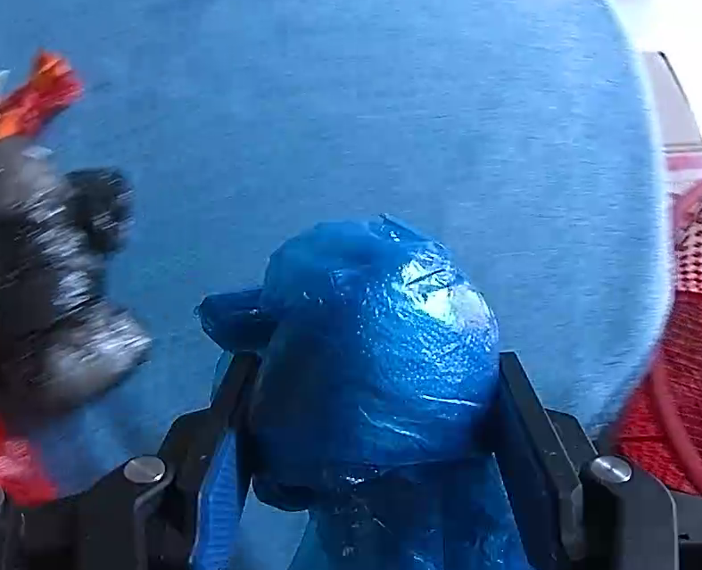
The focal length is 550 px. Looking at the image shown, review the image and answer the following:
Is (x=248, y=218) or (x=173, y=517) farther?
(x=248, y=218)

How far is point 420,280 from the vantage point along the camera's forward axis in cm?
10.2

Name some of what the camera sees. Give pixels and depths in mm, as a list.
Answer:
- crumpled blue plastic bag (381,373): 94 mm
- worktop (283,16): 289 mm

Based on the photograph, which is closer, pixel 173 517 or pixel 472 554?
pixel 173 517

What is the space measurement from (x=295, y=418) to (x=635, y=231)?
0.205 meters

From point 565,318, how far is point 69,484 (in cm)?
22.0

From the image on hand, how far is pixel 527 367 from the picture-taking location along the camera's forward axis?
0.213 metres

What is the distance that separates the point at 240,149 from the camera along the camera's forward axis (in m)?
0.254

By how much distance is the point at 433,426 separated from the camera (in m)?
0.097

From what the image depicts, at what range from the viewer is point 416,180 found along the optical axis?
9.65 inches

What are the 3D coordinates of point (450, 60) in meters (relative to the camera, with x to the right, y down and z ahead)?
(0.054, -0.120, 0.273)

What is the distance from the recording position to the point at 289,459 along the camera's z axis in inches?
3.82

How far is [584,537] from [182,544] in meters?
0.057

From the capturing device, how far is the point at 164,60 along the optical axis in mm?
278

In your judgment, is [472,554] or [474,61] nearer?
[472,554]

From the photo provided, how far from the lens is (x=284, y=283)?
0.105m

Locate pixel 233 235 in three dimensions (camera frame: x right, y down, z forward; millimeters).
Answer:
(-52, -21, 237)

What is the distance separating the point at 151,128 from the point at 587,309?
22.8cm
